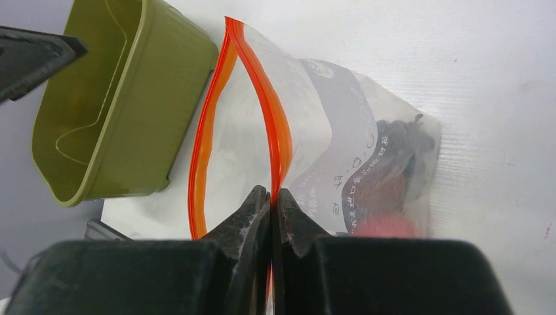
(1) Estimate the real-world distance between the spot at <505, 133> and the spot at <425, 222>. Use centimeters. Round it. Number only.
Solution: 12
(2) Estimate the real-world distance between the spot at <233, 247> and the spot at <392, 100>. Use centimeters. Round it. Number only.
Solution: 33
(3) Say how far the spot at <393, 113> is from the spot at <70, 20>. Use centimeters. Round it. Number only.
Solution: 59
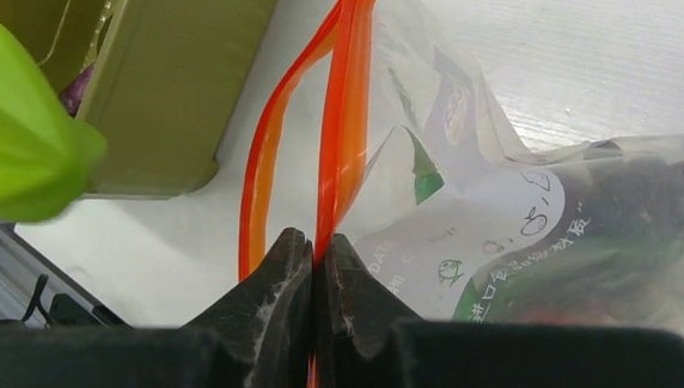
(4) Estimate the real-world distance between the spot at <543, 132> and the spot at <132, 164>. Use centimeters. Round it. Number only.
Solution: 30
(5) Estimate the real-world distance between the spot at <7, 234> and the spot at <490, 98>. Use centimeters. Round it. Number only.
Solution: 64
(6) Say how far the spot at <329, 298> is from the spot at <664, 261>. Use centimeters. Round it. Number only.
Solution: 28
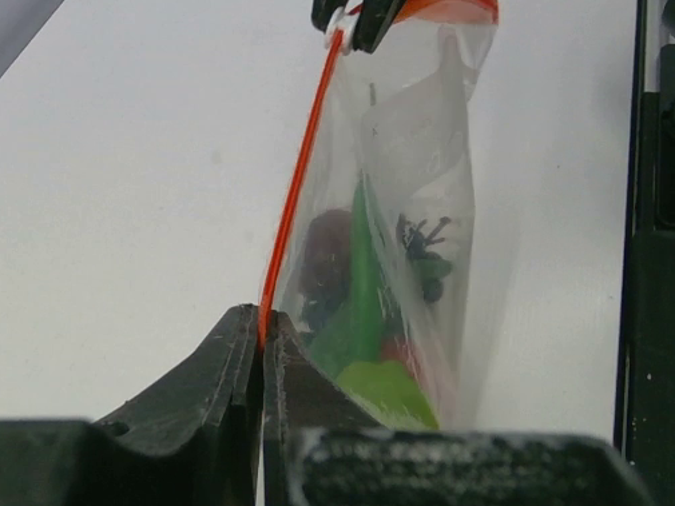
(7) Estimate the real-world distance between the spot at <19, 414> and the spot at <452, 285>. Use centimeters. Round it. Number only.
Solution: 34
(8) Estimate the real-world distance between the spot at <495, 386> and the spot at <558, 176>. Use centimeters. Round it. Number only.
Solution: 19
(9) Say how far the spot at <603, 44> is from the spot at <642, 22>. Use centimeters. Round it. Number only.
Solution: 4
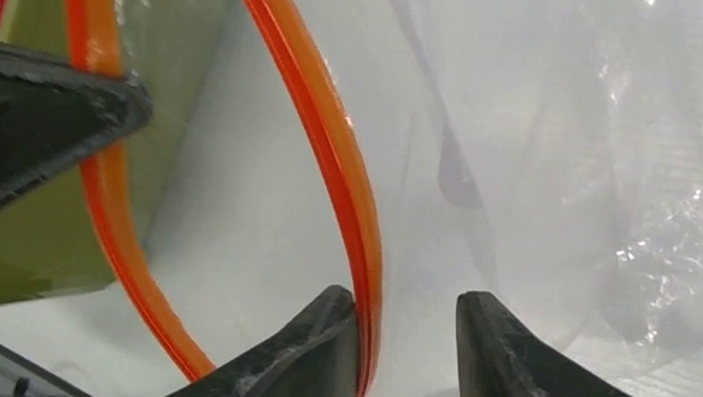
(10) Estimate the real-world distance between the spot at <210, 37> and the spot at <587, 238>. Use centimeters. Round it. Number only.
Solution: 31
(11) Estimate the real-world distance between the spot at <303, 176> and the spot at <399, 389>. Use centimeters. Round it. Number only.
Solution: 16
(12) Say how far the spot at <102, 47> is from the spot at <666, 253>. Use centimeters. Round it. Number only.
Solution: 27
